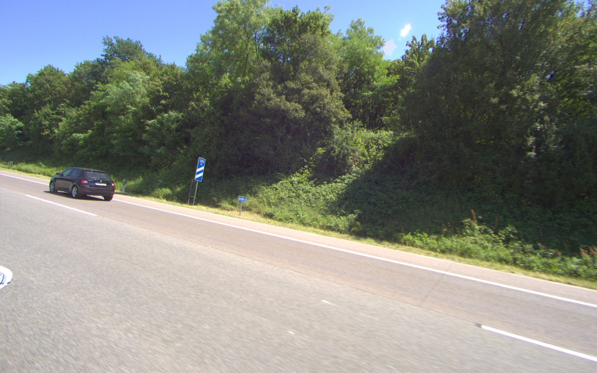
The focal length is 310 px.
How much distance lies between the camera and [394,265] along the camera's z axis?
8.29 m

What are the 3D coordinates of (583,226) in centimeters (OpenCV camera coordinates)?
(1166, 126, 1261)

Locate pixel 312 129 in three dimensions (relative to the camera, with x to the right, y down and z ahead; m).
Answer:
(0.89, -4.64, 22.49)

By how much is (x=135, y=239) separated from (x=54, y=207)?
5.89 meters

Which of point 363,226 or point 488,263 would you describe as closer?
point 488,263

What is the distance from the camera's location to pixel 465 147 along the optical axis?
1598cm

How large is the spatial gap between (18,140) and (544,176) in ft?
225

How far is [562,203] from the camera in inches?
533

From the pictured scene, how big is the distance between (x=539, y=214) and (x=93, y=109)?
47314 mm

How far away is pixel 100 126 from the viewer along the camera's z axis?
3632 cm

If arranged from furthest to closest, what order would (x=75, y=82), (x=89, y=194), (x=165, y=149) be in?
(x=75, y=82) > (x=165, y=149) > (x=89, y=194)

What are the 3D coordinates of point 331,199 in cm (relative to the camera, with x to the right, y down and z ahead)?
(190, 25, 1808)

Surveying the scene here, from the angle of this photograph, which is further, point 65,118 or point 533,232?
point 65,118

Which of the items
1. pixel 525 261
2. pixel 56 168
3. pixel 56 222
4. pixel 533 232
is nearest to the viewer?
pixel 56 222

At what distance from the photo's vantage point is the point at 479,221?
14.5 metres

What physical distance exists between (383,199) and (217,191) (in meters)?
12.3

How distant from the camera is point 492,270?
980 cm

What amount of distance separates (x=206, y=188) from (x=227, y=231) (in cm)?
1312

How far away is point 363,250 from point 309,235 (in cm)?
290

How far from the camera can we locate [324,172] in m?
21.7

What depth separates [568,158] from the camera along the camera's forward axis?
13.2m

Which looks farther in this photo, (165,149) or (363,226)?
(165,149)

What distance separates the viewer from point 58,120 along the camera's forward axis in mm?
40985
